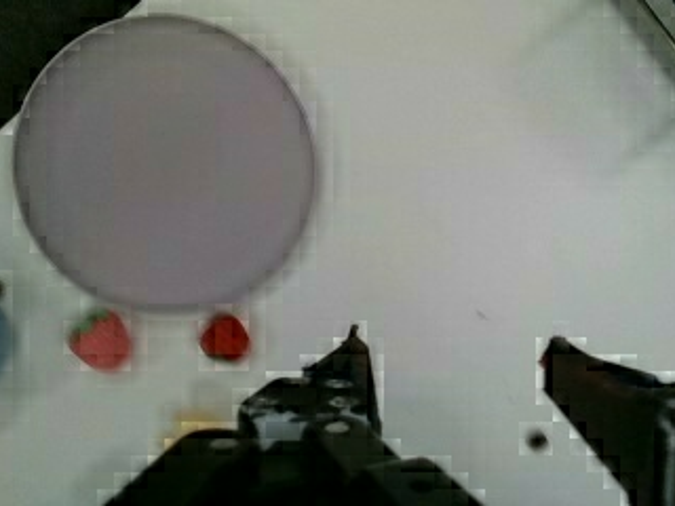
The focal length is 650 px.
**The spot at pixel (595, 412) farther than the spot at pixel (262, 458) by?
[A] 4.5 cm
[B] 7.6 cm**
A

**how far is the spot at pixel (144, 197) from the spot at pixel (595, 412) in real life
[A] 44.3 cm
[B] 29.9 cm
[C] 65.6 cm
[D] 20.2 cm**
A

**Camera distance of the spot at pixel (562, 133)?
[A] 136.0 cm
[B] 87.1 cm
[C] 55.8 cm
[D] 212.5 cm**
C

**Please report the distance between the lens and the spot at pixel (648, 45).
[A] 82.4 cm
[B] 56.4 cm**
B

**What's the length of the vector from the spot at pixel (648, 45) to the spot at pixel (317, 45)?
[A] 28.6 cm
[B] 18.4 cm**
A

**What distance separates the spot at pixel (144, 197) from the camera?
[A] 81.8 cm
[B] 53.1 cm**
B

**How far into the scene is the spot at pixel (317, 45), counting from the camera?
[A] 28.1 cm
[B] 55.6 cm
[C] 110.0 cm
[D] 14.2 cm**
B

